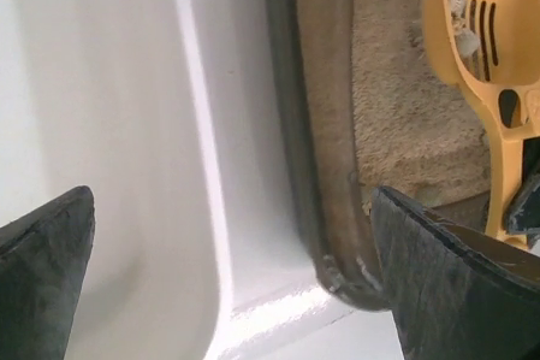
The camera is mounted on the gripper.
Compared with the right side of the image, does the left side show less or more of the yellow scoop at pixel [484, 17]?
less
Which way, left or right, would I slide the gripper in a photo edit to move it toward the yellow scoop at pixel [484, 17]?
right
